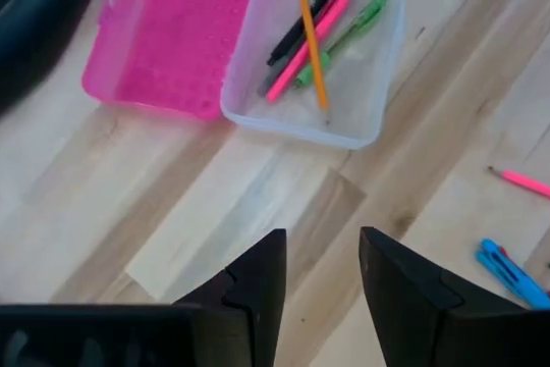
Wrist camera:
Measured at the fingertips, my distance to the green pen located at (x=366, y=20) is twenty-seven centimetres.
